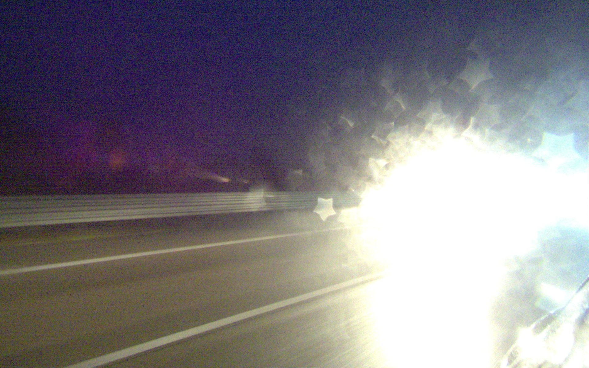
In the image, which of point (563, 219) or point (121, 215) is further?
point (563, 219)

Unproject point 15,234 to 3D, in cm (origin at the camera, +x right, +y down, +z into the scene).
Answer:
(-803, 153, 890)

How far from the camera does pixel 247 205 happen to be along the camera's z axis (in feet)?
38.7

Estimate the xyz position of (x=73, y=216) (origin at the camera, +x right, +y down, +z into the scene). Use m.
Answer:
(-5.92, 0.94, 8.31)

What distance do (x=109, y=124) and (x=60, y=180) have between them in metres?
11.2

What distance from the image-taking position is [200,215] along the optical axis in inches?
471

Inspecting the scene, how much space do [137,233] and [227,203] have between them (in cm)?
325

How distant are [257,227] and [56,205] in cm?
552

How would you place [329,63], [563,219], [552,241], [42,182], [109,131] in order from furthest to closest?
[109,131] → [42,182] → [563,219] → [552,241] → [329,63]

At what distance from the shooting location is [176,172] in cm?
6451

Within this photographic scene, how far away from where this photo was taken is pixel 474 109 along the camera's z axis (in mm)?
2414

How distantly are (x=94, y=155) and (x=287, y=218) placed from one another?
45915 millimetres

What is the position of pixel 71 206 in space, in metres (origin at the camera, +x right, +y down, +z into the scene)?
(-5.94, 0.68, 8.24)

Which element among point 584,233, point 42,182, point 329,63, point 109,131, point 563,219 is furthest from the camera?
point 109,131

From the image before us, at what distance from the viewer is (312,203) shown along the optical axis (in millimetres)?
13818

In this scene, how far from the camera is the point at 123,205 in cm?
903

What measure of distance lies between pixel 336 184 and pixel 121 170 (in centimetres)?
4244

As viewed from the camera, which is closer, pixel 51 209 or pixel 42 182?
pixel 51 209

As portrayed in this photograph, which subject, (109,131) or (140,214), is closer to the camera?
(140,214)

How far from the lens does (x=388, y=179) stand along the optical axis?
7890 cm

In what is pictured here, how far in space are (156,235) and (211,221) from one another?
7.35 feet

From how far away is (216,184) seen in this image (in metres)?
55.6

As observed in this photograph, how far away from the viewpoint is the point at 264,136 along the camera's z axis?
173 centimetres
